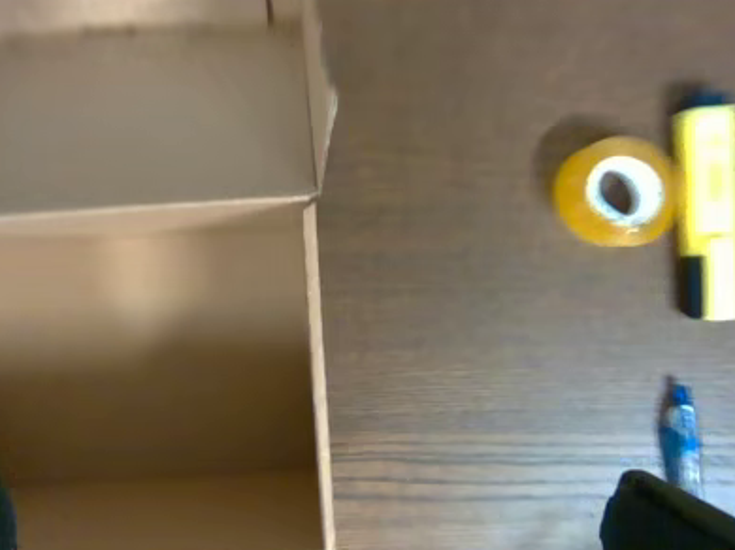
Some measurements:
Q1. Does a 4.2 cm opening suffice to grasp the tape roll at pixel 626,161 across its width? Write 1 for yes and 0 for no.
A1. 0

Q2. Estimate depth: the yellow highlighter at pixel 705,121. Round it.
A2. ~30 cm

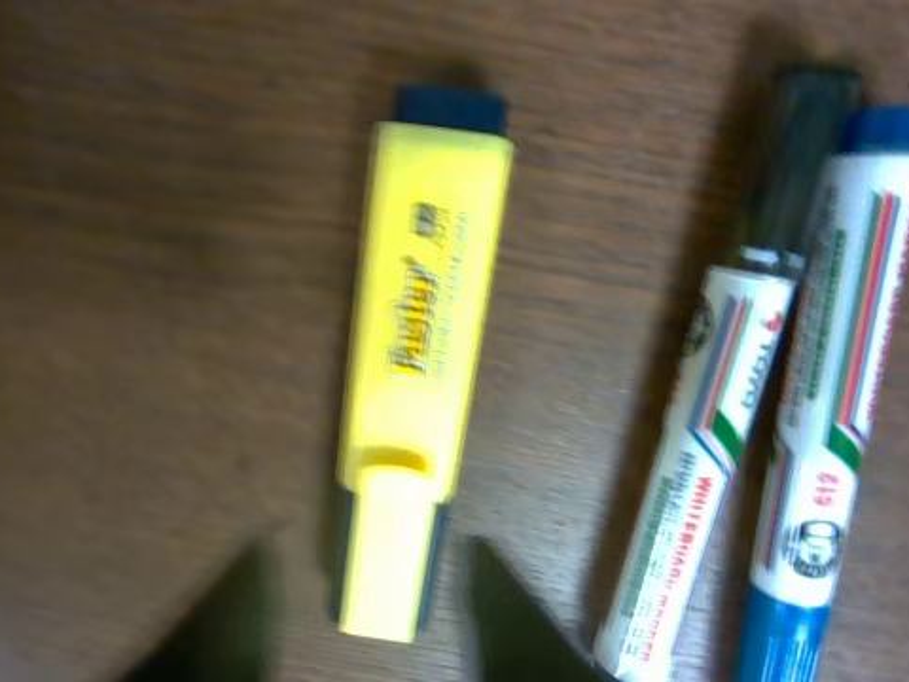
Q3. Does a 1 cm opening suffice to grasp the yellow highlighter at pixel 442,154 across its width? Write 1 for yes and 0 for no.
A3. 0

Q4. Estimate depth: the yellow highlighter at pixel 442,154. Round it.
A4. ~12 cm

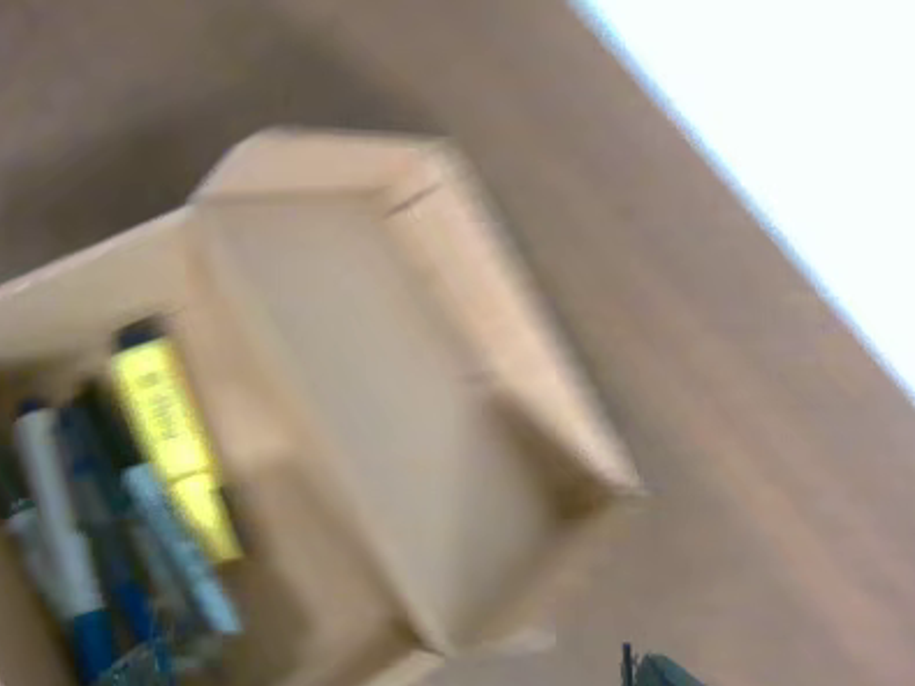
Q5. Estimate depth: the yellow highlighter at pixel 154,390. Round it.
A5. ~36 cm

